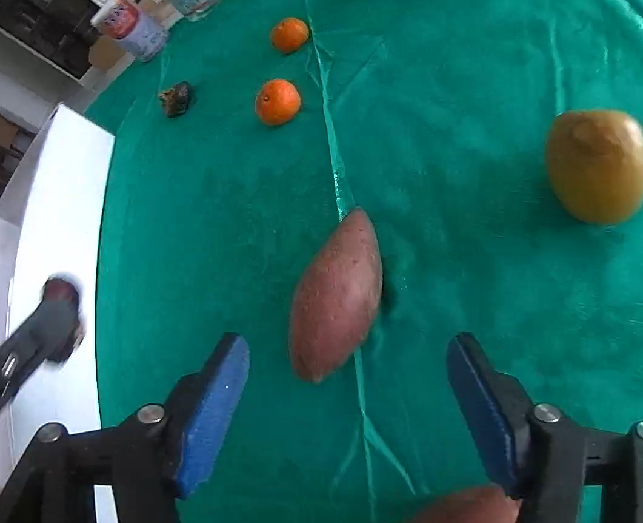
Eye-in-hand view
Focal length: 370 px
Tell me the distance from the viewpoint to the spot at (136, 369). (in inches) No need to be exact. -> 11 inches.
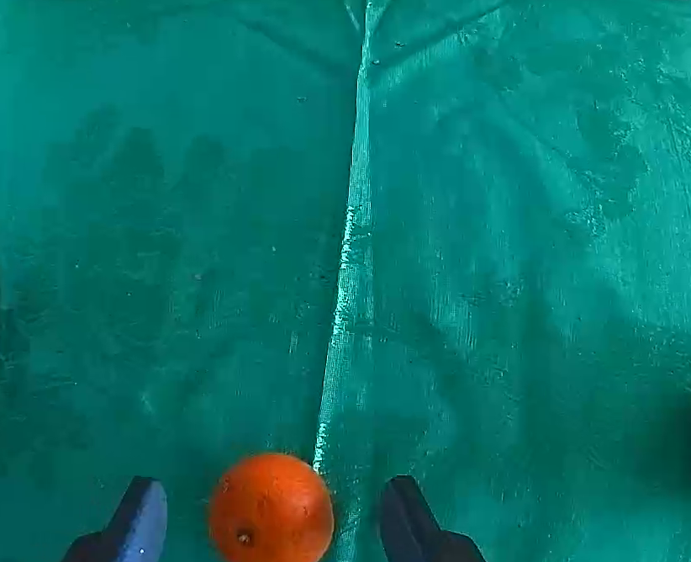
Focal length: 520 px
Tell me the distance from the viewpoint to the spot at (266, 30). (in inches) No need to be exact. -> 8 inches.
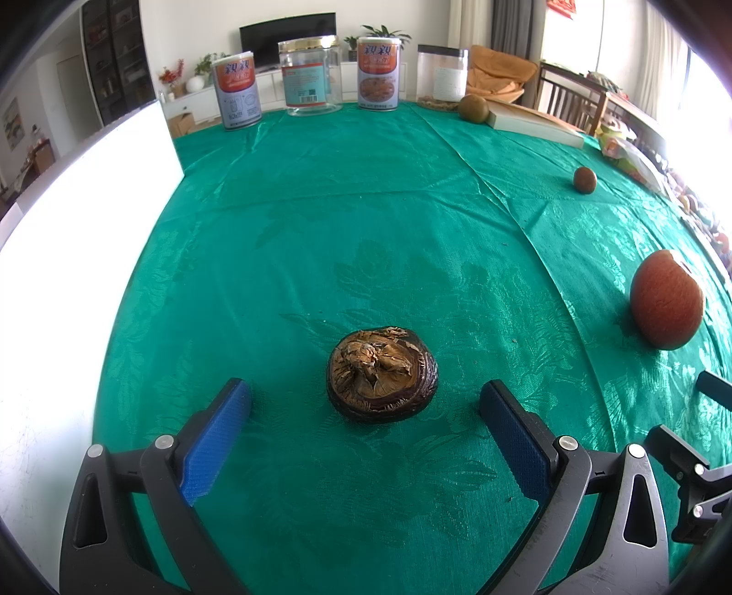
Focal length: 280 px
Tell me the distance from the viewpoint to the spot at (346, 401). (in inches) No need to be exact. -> 4 inches.
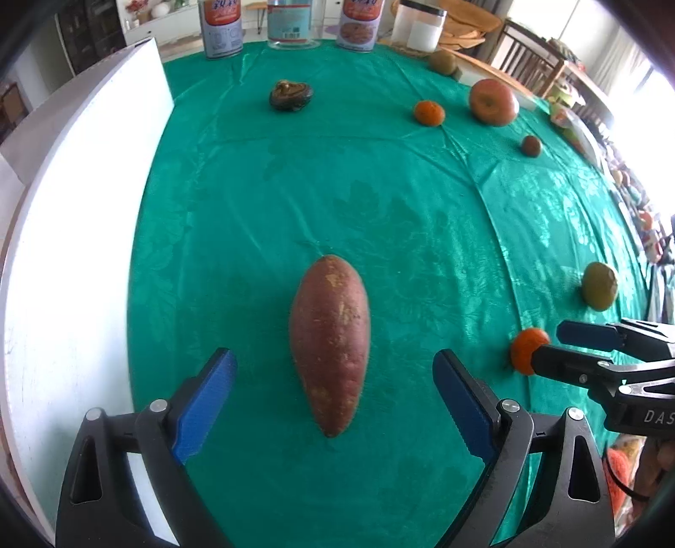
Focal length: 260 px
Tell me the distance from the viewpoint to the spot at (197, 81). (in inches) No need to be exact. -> 9 inches.
